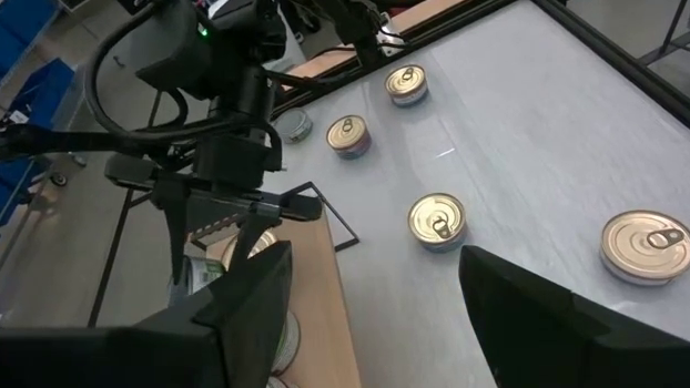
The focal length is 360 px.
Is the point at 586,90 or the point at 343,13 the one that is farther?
the point at 343,13

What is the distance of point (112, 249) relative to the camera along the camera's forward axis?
7.876ft

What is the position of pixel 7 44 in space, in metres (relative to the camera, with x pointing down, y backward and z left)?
(-1.345, -3.221, 3.047)

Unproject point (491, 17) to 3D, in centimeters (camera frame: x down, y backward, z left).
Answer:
(-39.8, -80.0, -32.9)

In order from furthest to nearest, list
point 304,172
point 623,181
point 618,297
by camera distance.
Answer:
point 304,172 > point 623,181 > point 618,297

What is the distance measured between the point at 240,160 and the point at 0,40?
434.7 cm

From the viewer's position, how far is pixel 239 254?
32.7 cm

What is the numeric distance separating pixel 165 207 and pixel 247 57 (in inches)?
6.24

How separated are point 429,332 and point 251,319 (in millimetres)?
474

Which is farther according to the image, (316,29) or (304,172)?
(316,29)

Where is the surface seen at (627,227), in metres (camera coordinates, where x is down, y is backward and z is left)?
(0.040, -0.425, -0.338)

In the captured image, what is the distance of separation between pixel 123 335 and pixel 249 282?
0.133ft

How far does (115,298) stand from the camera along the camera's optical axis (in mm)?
2113

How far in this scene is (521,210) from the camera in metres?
0.535

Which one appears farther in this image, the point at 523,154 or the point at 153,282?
the point at 153,282

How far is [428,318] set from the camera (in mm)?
504

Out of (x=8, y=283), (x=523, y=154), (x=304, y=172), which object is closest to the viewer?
(x=523, y=154)

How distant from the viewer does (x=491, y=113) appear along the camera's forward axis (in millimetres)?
654

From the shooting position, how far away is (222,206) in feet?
1.074

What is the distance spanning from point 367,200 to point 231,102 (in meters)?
0.380

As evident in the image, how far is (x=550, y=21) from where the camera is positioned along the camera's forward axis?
71.9 cm

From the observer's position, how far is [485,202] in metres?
0.565

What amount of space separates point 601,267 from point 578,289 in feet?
0.137
